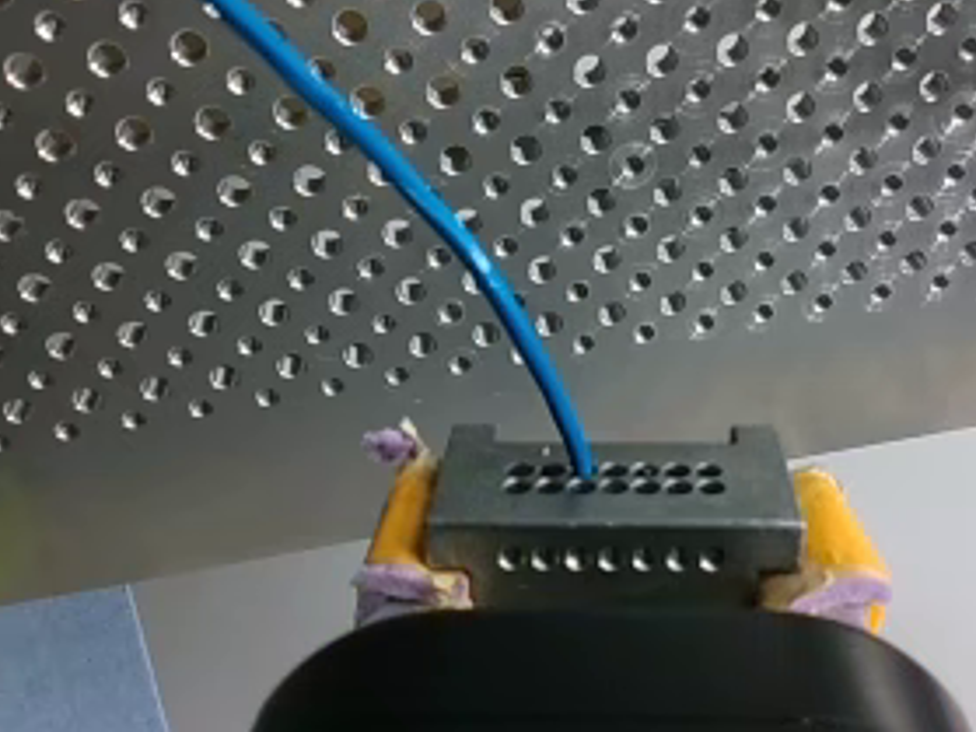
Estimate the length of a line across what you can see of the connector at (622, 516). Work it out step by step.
Actual span ≈ 4.3 cm
Endpoints: (428, 514), (799, 518)
Apparent span = √((799 − 428)² + (518 − 514)²) = 371 px
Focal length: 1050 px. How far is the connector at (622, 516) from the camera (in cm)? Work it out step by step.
Depth = focal length × actual span / apparent span = 1050 × 4.3 / 371 = 12.2 cm
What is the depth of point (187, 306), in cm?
30.6
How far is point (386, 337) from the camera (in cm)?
32.4
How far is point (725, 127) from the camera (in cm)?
30.4
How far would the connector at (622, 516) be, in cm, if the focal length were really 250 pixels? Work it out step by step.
Depth = focal length × actual span / apparent span = 250 × 4.3 / 371 = 2.9 cm
